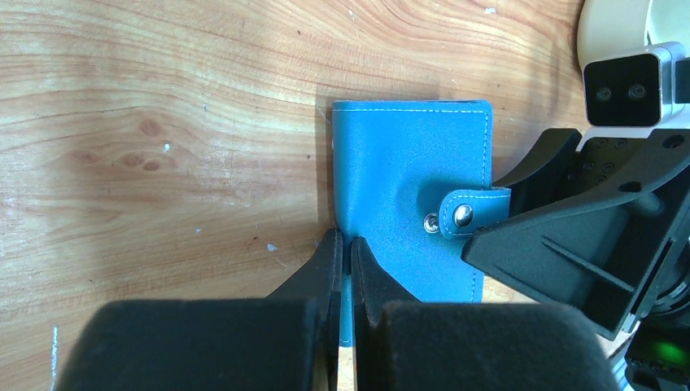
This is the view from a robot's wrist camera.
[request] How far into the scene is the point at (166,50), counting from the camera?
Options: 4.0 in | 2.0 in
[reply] 4.0 in
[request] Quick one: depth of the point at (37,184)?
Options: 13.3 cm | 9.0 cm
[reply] 9.0 cm
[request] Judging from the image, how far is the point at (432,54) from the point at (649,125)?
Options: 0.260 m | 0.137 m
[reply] 0.137 m
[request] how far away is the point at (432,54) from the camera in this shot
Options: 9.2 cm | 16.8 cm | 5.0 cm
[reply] 16.8 cm
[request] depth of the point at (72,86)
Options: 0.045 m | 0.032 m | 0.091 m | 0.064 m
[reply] 0.091 m
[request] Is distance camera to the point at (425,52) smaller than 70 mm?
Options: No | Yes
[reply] No
